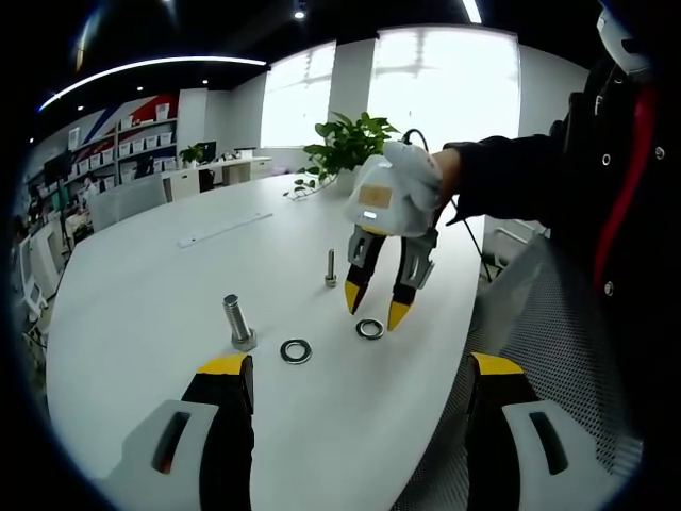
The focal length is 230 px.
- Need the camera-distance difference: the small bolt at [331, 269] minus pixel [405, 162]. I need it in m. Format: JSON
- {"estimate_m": 0.198}
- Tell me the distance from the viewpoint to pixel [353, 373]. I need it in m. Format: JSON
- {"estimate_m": 0.219}
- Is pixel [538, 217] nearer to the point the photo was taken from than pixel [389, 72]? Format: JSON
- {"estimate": true}
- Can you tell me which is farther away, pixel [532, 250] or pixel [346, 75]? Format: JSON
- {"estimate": "pixel [346, 75]"}
